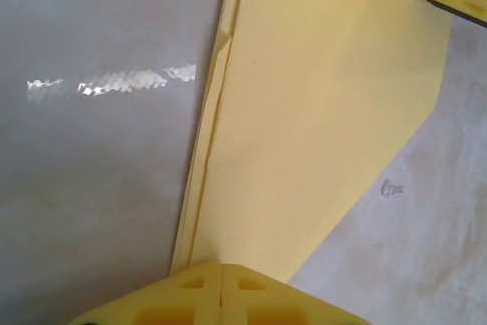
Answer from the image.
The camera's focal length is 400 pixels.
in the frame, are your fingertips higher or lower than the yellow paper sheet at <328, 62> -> The fingertips are lower in the frame.
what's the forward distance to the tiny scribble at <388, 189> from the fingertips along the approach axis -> About 4.5 cm.
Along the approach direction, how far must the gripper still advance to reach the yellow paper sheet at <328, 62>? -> 3.8 cm along the approach axis.
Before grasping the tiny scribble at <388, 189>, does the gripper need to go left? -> no
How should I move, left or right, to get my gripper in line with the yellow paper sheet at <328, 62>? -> Going by the photo, right.
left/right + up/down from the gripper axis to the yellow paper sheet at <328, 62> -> Go 2.9 cm to the right and 4.4 cm up.
